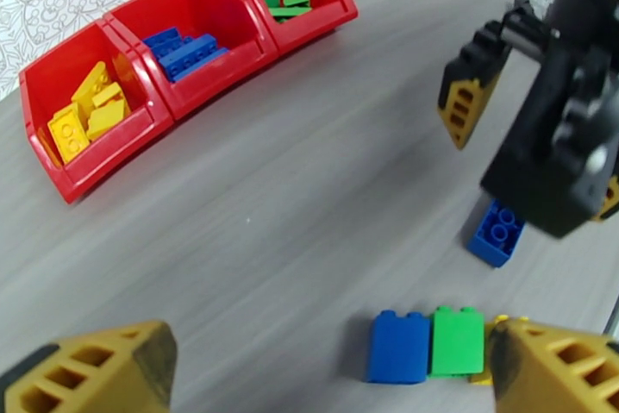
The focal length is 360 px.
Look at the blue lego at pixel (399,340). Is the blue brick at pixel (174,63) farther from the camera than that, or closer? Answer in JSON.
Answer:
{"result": "farther"}
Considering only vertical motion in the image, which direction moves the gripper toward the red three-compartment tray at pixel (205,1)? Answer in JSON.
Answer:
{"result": "up"}
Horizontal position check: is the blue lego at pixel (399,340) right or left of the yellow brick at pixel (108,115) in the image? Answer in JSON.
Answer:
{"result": "right"}
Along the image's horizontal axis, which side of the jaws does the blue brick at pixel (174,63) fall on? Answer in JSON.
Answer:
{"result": "left"}
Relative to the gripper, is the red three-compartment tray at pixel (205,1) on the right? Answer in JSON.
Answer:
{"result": false}
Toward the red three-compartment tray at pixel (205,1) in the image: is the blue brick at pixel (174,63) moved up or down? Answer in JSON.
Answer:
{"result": "up"}
